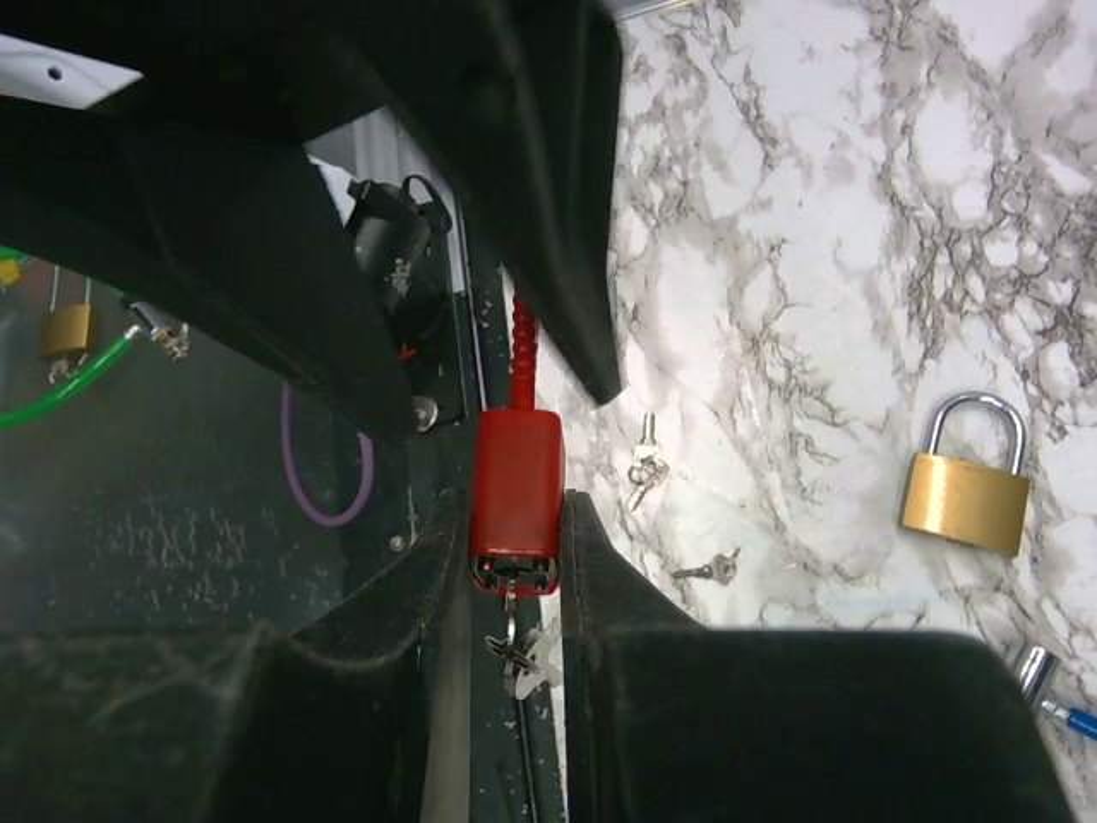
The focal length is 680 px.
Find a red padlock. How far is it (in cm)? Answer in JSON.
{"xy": [520, 438], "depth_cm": 13.2}
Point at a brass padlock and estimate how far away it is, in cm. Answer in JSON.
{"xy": [962, 501], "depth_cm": 41.6}
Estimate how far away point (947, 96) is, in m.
0.505
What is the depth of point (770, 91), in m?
0.541
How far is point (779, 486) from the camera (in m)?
0.460
